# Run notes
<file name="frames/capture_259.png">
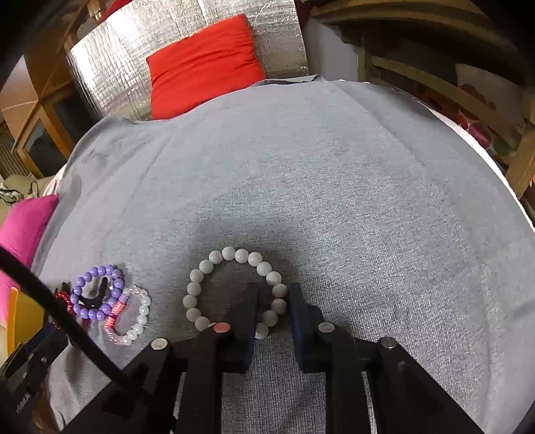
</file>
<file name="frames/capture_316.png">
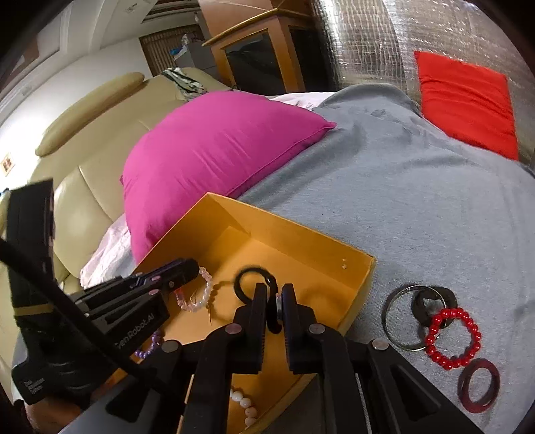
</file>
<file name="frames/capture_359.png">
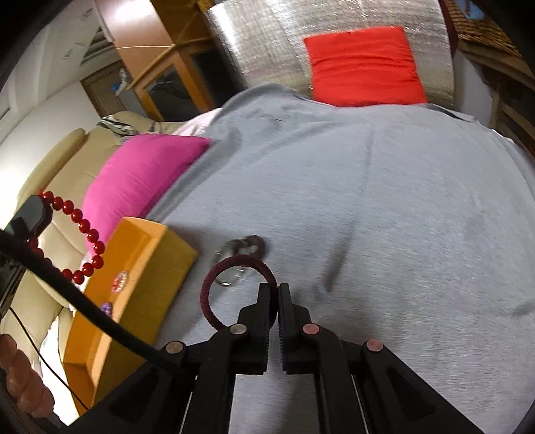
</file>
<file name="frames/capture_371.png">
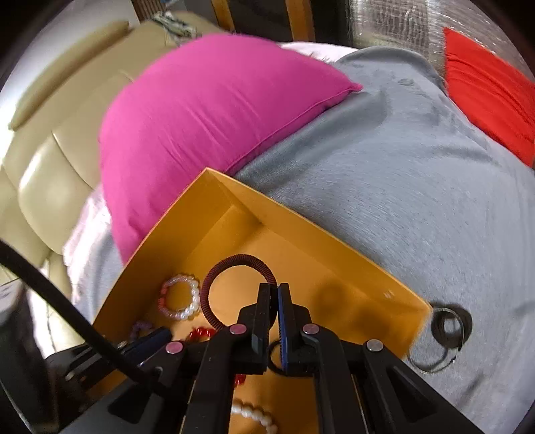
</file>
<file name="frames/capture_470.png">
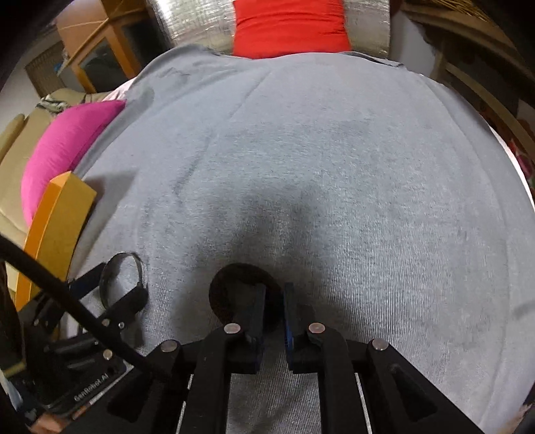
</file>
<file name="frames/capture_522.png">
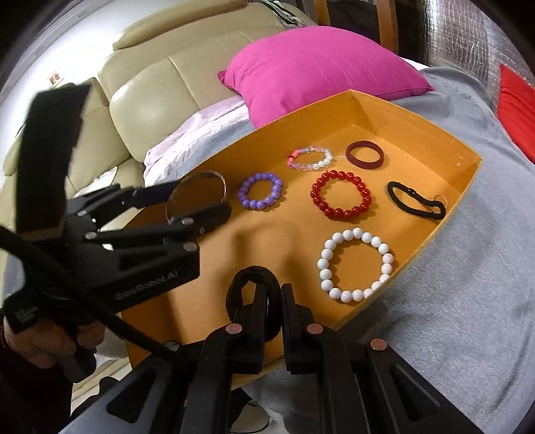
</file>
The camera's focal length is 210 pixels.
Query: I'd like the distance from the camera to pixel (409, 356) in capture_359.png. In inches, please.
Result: 4.5 in
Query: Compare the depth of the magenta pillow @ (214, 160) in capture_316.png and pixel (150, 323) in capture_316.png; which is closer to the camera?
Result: pixel (150, 323) in capture_316.png
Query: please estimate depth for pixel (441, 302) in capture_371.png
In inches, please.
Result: 5.3 in
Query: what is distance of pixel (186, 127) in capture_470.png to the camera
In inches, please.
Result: 9.8 in
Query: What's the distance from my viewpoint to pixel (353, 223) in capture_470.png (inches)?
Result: 5.5 in
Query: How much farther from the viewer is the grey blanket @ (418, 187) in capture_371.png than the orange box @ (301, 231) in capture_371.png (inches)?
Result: 2.2 in
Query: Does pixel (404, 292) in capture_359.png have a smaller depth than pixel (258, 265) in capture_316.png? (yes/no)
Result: yes
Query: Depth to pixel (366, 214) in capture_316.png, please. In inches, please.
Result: 9.3 in
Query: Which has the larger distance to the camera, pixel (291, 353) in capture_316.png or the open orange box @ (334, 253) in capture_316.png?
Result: the open orange box @ (334, 253) in capture_316.png
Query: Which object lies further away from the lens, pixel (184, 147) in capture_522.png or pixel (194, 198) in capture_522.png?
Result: pixel (184, 147) in capture_522.png
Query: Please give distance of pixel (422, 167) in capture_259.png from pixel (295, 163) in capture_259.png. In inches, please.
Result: 5.1 in
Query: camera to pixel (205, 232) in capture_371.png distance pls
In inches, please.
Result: 8.1 in
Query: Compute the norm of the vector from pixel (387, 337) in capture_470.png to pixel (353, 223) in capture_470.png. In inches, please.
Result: 3.3 in
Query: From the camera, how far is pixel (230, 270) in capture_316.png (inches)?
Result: 8.8 in
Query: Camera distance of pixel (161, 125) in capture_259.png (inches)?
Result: 15.6 in
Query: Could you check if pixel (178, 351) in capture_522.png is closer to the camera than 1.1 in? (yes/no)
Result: no
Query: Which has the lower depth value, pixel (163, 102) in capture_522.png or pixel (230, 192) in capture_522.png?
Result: pixel (230, 192) in capture_522.png
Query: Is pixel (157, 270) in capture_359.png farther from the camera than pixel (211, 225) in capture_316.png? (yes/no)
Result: no
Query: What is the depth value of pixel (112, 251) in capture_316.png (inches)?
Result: 14.5 in
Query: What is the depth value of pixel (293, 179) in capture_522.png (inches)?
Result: 8.9 in
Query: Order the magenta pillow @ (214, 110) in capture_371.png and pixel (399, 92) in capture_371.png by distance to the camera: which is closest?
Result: the magenta pillow @ (214, 110) in capture_371.png
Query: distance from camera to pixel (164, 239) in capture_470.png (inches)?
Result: 6.3 in
